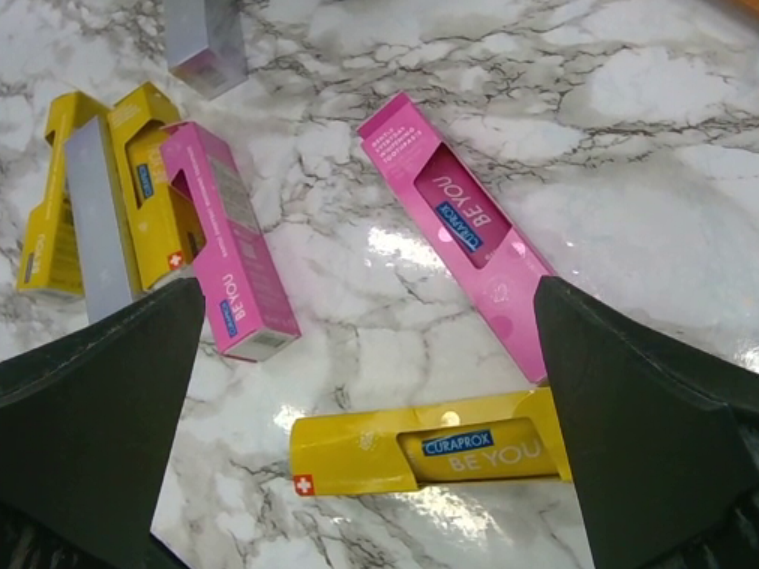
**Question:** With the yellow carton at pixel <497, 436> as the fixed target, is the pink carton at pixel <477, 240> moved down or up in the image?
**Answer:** down

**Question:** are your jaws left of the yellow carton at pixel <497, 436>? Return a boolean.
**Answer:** True

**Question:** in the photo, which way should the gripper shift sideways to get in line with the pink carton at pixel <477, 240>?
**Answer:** right

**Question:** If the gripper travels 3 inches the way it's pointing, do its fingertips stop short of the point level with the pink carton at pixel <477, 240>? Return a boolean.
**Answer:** True

